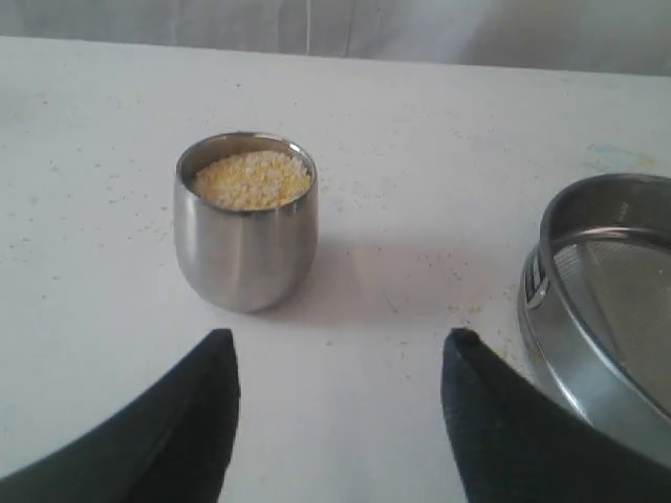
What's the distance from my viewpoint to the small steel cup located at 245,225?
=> 23.1 centimetres
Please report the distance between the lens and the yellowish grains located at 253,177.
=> 26.0 centimetres
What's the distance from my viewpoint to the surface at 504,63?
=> 64.1 centimetres
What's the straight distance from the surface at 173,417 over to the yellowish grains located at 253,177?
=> 18.9 centimetres
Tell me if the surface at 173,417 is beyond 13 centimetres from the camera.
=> no
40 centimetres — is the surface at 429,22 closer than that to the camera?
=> no
